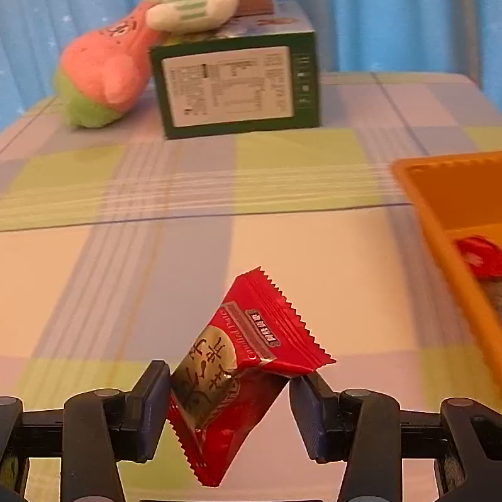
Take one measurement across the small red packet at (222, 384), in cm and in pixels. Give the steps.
Real size: about 5.3 cm
Edges: (176, 435), (294, 309)
Size in pixels = sqrt((294 - 176)^2 + (435 - 309)^2) = 173 px
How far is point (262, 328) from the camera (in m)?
0.135
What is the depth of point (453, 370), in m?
0.293
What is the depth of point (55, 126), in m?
0.711
